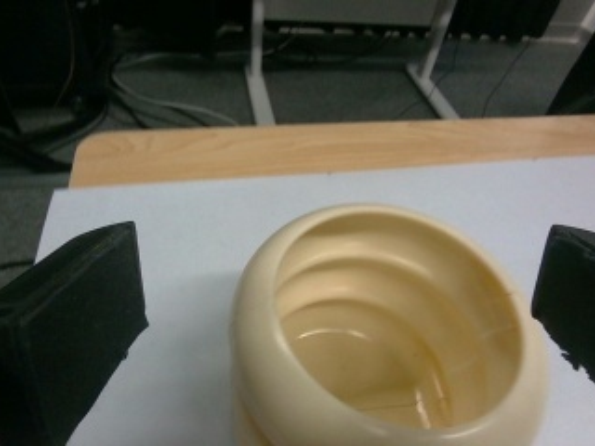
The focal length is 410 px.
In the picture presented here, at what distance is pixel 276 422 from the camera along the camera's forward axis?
4.22 inches

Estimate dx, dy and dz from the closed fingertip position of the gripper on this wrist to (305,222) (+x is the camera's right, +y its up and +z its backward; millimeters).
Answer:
(-7, 8, -35)

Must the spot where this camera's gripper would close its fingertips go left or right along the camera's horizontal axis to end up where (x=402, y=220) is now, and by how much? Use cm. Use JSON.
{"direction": "right", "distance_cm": 3.1}

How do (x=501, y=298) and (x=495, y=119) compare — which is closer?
(x=501, y=298)

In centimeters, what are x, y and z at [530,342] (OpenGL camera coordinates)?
(7.1, -3.6, -12.1)

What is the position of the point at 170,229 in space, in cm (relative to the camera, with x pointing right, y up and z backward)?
(-8.3, -0.4, -26.5)

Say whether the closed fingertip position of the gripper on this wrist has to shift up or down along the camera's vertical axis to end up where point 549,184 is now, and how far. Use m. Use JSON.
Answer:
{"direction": "up", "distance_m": 0.041}

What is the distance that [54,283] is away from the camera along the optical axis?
0.207 feet

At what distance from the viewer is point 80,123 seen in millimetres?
1337

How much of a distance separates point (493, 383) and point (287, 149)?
27.9 centimetres

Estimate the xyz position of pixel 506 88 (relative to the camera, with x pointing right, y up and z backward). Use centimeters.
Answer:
(97.4, 62.8, -186.5)

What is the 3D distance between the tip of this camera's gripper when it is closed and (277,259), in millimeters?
28

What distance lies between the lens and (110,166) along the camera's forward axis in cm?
33.0

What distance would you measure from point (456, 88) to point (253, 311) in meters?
1.944

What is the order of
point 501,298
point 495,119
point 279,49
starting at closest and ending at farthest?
point 501,298, point 495,119, point 279,49

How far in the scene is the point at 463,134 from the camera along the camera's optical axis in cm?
42.4

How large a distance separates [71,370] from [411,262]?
0.131m

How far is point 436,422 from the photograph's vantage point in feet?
0.589

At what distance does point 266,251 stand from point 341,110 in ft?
4.970

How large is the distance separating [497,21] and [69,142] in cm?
214.1

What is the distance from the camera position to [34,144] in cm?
119.6

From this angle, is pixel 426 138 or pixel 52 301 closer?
pixel 52 301

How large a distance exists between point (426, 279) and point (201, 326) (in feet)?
0.404

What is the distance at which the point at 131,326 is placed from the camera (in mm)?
81

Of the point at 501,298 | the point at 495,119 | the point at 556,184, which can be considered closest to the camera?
the point at 501,298

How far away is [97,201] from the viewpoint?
275mm

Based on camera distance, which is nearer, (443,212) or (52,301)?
(52,301)
